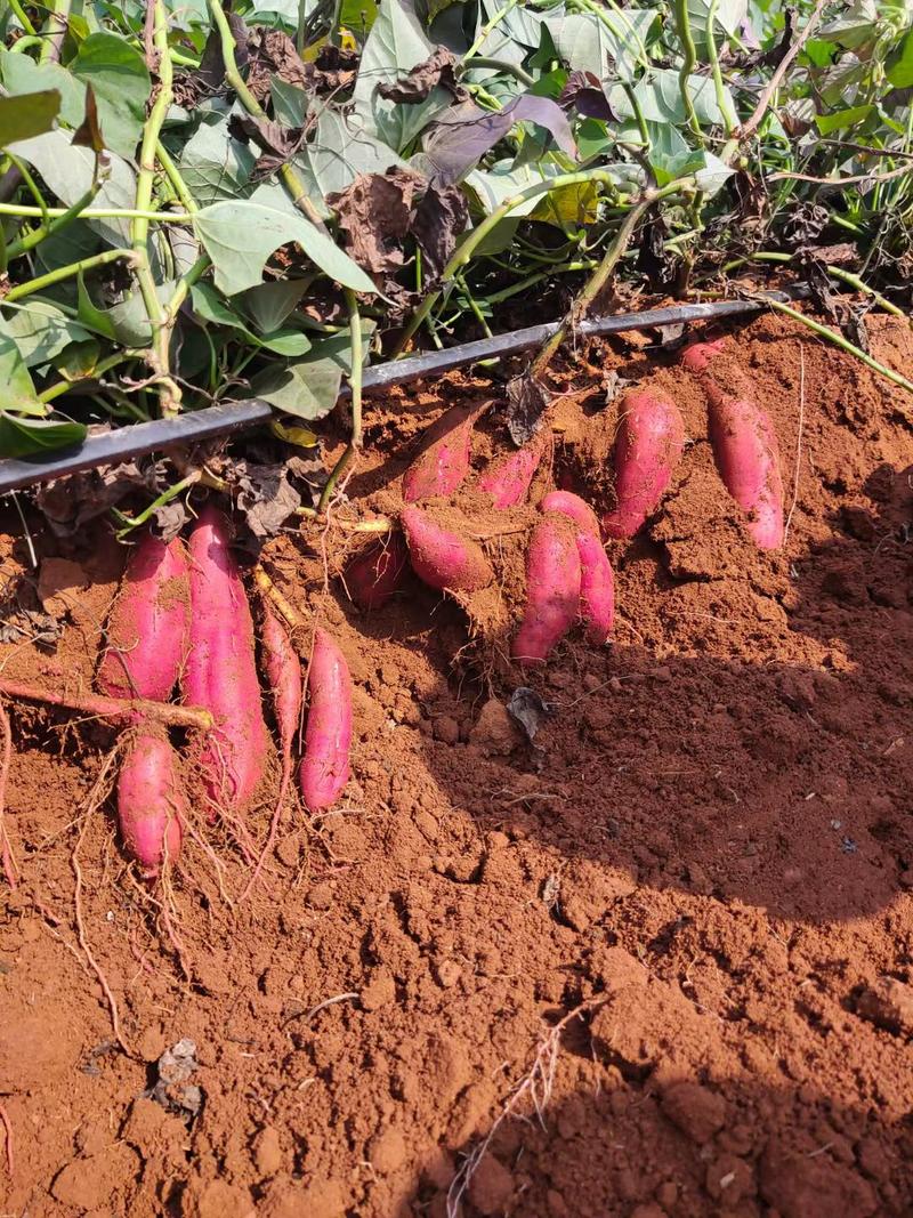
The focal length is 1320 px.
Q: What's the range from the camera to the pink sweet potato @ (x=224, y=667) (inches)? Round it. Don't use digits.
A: Thirty-four inches.
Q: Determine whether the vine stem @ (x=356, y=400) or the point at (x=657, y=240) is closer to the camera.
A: The vine stem @ (x=356, y=400).
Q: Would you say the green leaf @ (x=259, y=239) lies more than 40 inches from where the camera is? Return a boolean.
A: False
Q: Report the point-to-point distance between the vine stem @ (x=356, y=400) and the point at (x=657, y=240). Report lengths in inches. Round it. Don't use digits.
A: Thirteen inches.
